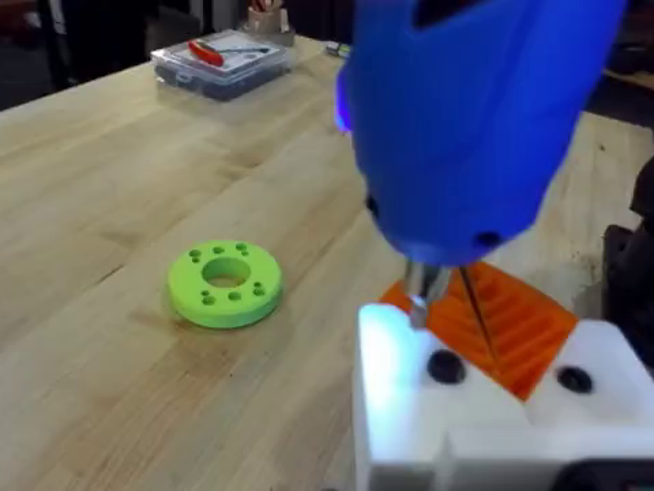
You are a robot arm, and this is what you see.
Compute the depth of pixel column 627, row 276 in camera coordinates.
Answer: About 42.1 cm
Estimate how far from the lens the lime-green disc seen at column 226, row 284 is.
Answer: About 40.9 cm
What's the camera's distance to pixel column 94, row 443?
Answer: About 29.2 cm
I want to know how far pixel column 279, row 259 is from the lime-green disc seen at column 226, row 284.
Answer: About 5.9 cm
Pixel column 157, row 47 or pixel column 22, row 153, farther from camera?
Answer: Pixel column 157, row 47
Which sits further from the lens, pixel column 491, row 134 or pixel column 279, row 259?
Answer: Pixel column 279, row 259
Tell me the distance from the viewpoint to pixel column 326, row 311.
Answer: About 40.2 cm
